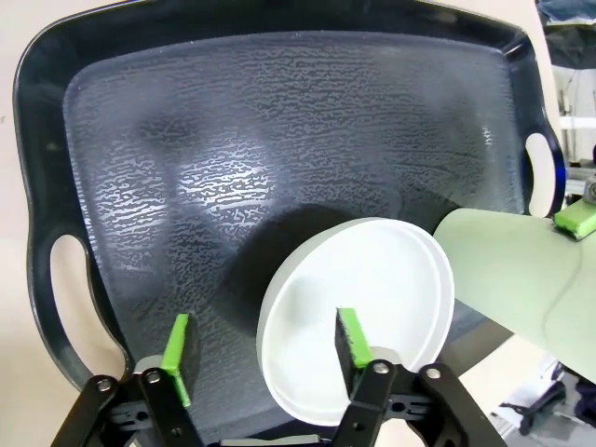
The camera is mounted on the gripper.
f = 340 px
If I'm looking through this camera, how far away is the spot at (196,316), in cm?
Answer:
Somewhere near 18.1 cm.
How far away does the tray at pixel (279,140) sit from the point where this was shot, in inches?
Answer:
It's about 7.2 in away.
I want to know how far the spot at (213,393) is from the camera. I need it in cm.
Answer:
Close to 19.4 cm.
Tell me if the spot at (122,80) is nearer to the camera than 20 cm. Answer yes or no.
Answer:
Yes.
